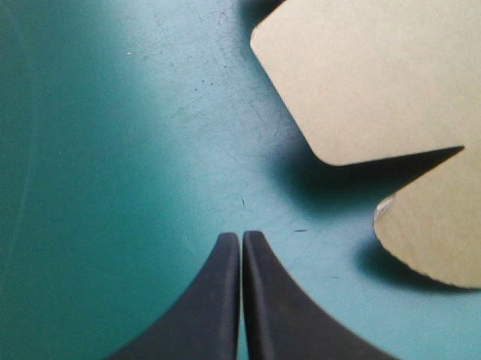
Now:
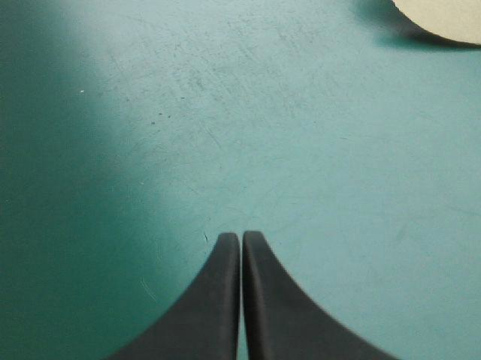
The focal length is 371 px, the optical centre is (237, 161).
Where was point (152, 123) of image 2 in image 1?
[195, 89]
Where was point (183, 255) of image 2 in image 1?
[220, 215]
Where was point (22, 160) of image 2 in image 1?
[73, 116]
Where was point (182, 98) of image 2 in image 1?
[225, 67]
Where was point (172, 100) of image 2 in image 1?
[215, 68]
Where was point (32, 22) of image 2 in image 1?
out of view
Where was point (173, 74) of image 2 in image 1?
[217, 42]
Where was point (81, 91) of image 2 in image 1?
[128, 54]
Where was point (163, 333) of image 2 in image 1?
on the gripper
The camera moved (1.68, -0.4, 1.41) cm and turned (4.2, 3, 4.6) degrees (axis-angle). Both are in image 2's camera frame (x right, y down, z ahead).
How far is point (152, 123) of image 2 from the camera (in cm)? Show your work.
Match in image 1: (195, 89)
Lens distortion: small
Corrected for the turn = (195, 89) rotated by (-4.2, -3, -4.6) degrees = (171, 121)
Shift in x = 171 - 152 = 19 px
Pixels from centre = 171 - 237 = -66 px
Depth = (focal length · move right - pixels from centre · move ahead) / shift = (371 · 1.68 - (-66) · 1.41) / 19 = (623.28 - (-93.06)) / 19 = 716.34 / 19 = 37.7 cm
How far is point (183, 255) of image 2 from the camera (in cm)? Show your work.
Match in image 1: (220, 215)
Lens distortion: small
Corrected for the turn = (220, 215) rotated by (-4.2, -3, -4.6) degrees = (206, 245)
Shift in x = 206 - 183 = 23 px
Pixels from centre = 206 - 237 = -31 px
Depth = (focal length · move right - pixels from centre · move ahead) / shift = (371 · 1.68 - (-31) · 1.41) / 23 = (623.28 - (-43.71)) / 23 = 666.99 / 23 = 29.0 cm
